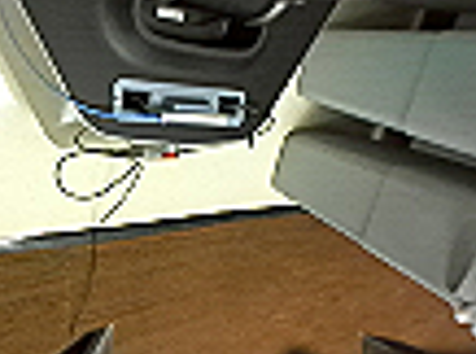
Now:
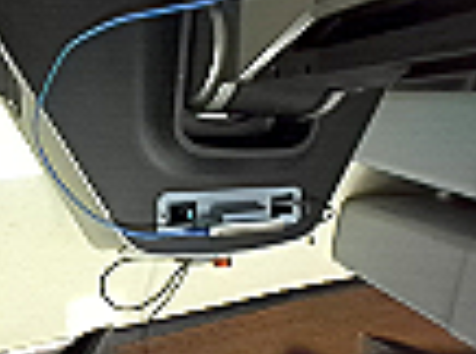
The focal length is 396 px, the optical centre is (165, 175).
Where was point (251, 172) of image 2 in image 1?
[202, 70]
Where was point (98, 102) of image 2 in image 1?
out of view
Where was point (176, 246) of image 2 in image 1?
[130, 130]
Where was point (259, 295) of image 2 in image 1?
[202, 213]
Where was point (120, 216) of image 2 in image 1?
[78, 94]
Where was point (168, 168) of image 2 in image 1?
[126, 55]
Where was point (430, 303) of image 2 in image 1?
[348, 221]
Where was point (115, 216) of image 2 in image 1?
[73, 92]
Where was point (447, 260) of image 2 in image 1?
[367, 184]
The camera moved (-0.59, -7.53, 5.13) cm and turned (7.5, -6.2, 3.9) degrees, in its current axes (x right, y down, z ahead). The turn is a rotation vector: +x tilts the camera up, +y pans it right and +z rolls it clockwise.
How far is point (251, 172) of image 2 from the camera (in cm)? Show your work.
Same point in image 1: (202, 70)
Lens distortion: small
Corrected for the turn = (202, 70) rotated by (-7.5, 6.2, -3.9) degrees = (239, 119)
Shift in y = 119 - 172 = -53 px
Pixels from centre = 119 - 175 = -56 px
Depth = (focal length · move down - pixels from centre · move ahead) / shift = (396 · (-7.53) - (-56) · 5.13) / (-53) = (-2981.88 - (-287.28)) / (-53) = -2694.6 / (-53) = 50.8 cm
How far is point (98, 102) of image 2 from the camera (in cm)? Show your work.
Same point in image 1: out of view, so can't triangulate
Depth by eye ≈ 42.5 cm
